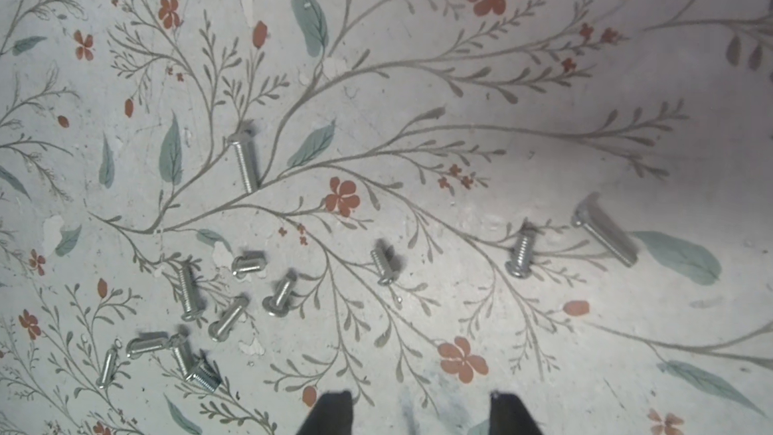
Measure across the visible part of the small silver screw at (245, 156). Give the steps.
Actual size ≈ 2.3 cm
Endpoints: (237, 133), (256, 189)
Size in pixels = √((256 - 237)² + (189 - 133)²) = 59 px
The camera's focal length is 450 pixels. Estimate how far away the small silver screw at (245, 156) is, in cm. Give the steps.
Depth = focal length · actual size / size in pixels = 450 · 2.3 / 59 = 17.5 cm
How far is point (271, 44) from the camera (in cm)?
17.3
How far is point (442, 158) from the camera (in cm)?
15.7
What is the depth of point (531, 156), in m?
0.145
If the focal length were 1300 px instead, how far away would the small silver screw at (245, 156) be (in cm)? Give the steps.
Depth = focal length · actual size / size in pixels = 1300 · 2.3 / 59 = 50.7 cm
